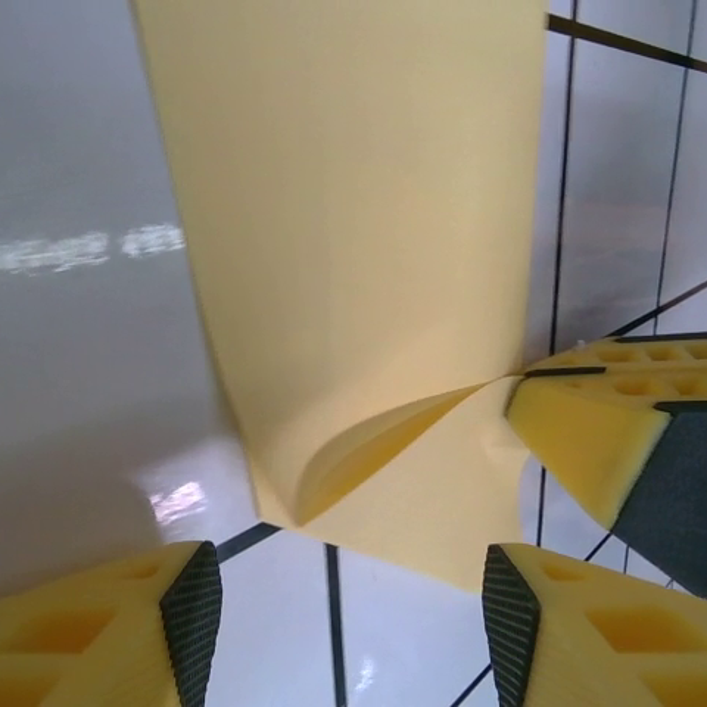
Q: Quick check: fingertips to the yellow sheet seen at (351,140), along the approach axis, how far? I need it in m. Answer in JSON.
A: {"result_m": 0.047}
